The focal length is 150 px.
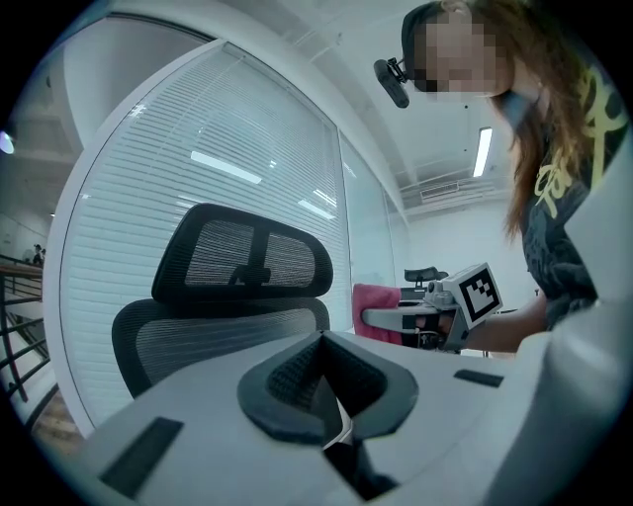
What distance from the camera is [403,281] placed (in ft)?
6.082

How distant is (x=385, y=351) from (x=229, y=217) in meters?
0.281

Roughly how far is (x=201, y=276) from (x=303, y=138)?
902 mm

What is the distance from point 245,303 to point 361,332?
252 mm

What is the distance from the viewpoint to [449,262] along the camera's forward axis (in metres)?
2.741

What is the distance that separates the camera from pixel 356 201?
1.085 metres

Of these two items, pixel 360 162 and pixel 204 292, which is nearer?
pixel 204 292

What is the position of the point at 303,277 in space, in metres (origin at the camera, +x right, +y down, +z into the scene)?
(-0.034, 0.056, 0.351)

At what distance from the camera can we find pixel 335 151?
1.000 metres

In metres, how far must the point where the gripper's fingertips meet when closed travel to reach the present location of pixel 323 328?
0.401

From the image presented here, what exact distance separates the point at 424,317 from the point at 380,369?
5.96 inches

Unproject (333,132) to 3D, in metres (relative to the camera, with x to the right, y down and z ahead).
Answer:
(0.139, -1.023, 1.049)

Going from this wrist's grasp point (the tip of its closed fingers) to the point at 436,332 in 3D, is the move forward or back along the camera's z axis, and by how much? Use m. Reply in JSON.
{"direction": "forward", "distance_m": 0.040}

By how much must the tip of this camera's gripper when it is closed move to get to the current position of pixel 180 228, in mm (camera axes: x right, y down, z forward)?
(-184, -86, 41)

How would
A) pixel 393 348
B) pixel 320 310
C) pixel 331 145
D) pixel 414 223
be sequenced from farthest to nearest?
pixel 414 223 > pixel 331 145 > pixel 320 310 > pixel 393 348

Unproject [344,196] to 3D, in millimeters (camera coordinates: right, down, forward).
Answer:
(182, -384, 942)

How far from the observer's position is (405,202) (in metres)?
3.374

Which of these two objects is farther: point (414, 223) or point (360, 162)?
point (414, 223)

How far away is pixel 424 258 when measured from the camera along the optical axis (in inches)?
122.44

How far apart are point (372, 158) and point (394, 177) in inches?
65.27

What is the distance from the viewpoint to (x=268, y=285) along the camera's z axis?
30.9 cm

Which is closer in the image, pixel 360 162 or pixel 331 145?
pixel 331 145

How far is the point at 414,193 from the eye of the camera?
3.114 m

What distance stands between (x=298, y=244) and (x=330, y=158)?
0.887m

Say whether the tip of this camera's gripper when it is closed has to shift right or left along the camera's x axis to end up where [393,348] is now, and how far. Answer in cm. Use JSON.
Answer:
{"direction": "right", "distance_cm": 3.8}

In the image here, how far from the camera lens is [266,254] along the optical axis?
1.016ft

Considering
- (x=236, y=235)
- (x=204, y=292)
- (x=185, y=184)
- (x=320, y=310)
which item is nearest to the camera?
(x=204, y=292)
